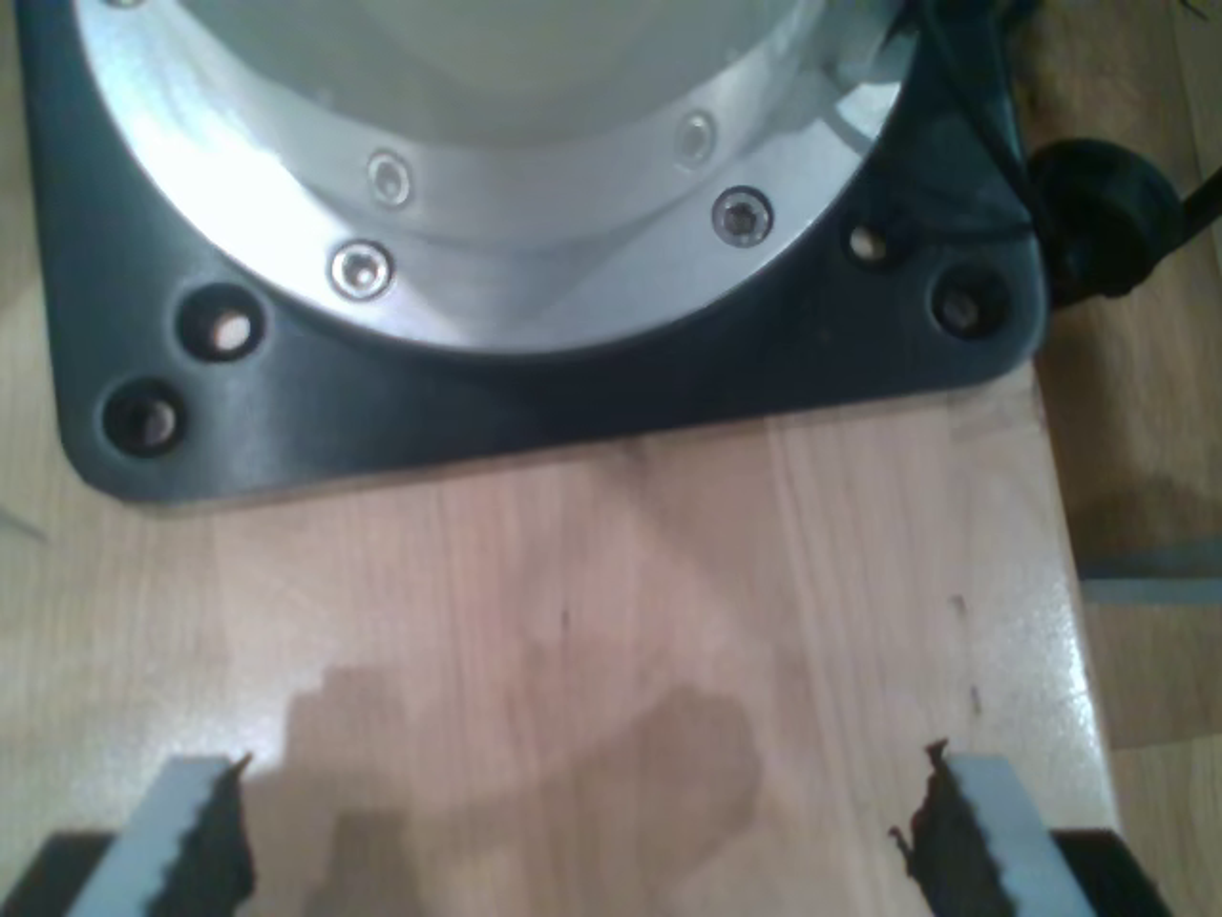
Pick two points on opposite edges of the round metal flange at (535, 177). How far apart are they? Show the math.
Physical size ~ 9.6 cm
Edge pixels: (151, 177), (852, 177)
Apparent size = 852 - 151 = 701 px
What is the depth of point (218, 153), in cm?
16.0
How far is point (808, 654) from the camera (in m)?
0.176
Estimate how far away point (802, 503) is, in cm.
17.8
